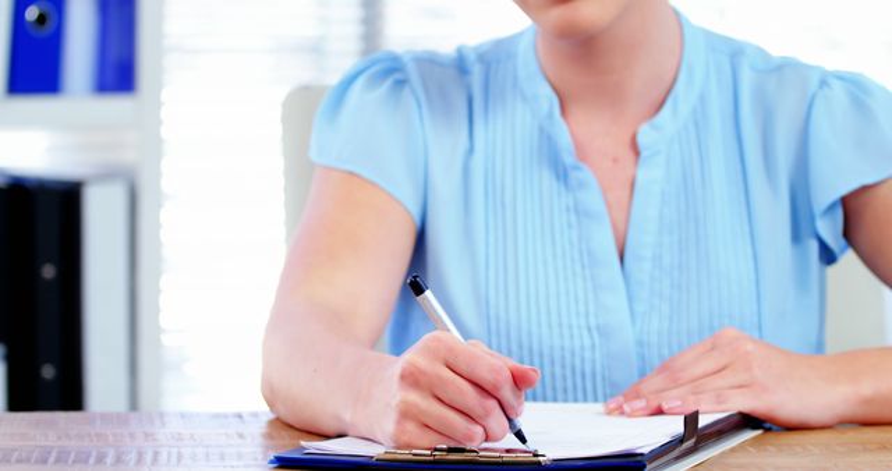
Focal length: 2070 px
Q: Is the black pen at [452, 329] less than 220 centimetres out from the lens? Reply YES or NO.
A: YES
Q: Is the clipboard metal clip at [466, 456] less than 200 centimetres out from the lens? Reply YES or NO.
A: YES
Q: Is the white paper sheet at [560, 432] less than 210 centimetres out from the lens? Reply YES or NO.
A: YES
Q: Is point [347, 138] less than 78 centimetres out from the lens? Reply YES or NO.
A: NO
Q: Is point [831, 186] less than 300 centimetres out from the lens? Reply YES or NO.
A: YES
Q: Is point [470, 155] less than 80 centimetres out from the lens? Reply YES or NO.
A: NO
